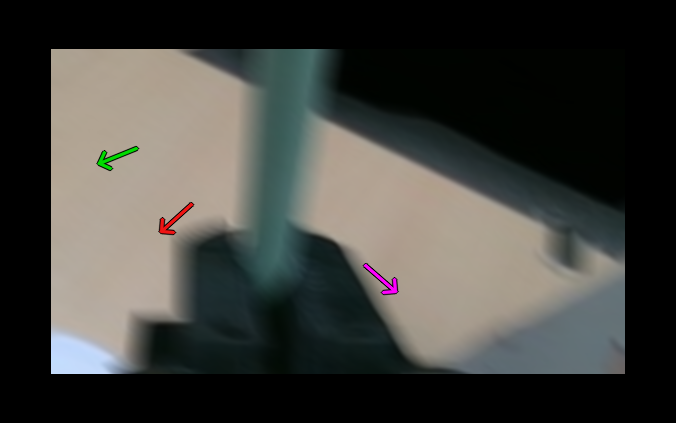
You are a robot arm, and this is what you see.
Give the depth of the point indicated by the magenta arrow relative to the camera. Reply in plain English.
Estimated at 48.8 centimetres.
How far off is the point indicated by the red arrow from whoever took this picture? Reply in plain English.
The camera is 46.2 centimetres from the point indicated by the red arrow.
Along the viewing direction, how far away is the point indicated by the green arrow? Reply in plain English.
Estimated at 48.5 centimetres.
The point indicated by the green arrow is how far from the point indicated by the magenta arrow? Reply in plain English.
23.4 centimetres or so.
